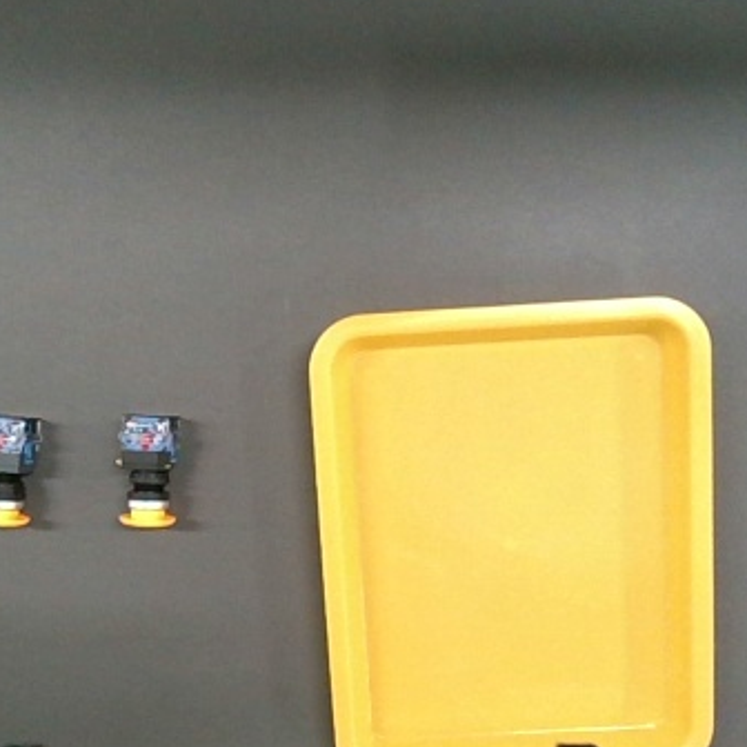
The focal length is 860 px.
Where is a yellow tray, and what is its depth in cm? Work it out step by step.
Pixel: (516, 452)
Edge pixels: (324, 554), (712, 533)
Apparent size = sqrt((712 - 324)^2 + (554 - 533)^2) = 389 px
True size ≈ 26.3 cm
Distance = focal length * true size / apparent size = 860 * 26.3 / 389 = 58.1 cm
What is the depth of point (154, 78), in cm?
58.6
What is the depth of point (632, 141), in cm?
57.3
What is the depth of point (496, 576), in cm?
61.5
